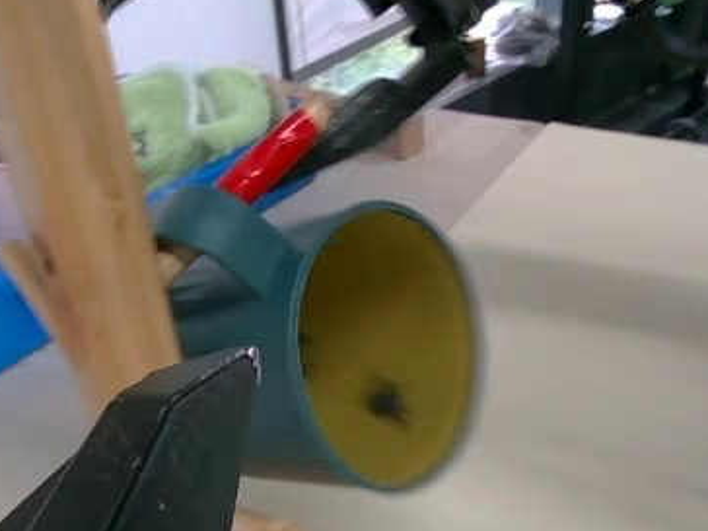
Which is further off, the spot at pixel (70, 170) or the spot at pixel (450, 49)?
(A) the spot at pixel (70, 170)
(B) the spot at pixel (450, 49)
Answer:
B
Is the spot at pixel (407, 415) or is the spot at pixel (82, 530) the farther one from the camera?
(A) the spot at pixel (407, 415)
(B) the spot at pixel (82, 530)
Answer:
A
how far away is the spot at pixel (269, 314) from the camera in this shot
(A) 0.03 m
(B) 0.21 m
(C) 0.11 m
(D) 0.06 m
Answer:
B
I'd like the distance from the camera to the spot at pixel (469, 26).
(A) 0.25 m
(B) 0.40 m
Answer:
A
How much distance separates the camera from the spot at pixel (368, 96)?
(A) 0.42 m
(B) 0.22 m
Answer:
B
